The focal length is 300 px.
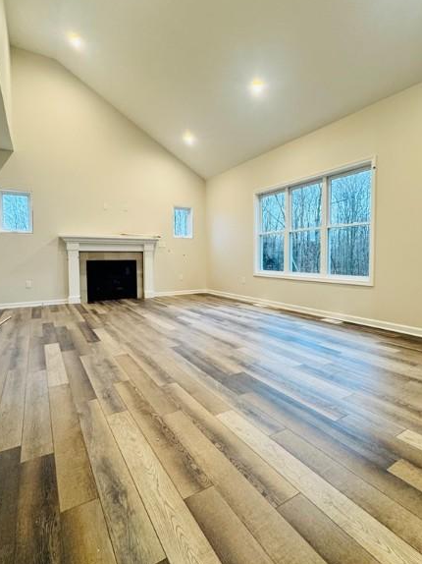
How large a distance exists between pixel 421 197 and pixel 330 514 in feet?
10.8

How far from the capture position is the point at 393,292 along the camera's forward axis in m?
3.45

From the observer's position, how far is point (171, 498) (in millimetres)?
1200

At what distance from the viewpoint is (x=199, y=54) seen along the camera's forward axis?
13.0 feet

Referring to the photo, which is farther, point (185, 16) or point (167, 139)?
point (167, 139)

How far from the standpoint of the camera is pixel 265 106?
171 inches

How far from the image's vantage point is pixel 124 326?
3998mm

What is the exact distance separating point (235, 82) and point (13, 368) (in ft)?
14.2

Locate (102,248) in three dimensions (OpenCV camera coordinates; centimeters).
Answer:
(-214, -71, 625)

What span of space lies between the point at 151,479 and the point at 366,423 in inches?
44.4

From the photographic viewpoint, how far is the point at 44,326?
411 cm

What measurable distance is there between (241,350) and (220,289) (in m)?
4.08

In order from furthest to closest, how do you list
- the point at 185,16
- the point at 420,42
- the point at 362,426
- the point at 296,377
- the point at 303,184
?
1. the point at 303,184
2. the point at 185,16
3. the point at 420,42
4. the point at 296,377
5. the point at 362,426

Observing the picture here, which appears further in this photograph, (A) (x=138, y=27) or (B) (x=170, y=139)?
(B) (x=170, y=139)

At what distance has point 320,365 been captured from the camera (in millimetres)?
2467

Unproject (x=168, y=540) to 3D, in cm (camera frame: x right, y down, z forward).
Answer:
(-13, 83, 103)

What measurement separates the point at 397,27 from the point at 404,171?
1393mm

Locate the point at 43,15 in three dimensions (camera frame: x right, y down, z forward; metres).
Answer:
(-2.42, -3.92, 4.48)

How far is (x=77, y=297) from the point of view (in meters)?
6.06

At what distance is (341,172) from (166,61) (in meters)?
3.02

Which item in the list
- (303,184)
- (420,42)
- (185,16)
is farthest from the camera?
(303,184)

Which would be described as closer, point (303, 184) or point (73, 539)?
point (73, 539)

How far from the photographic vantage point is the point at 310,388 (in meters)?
2.04
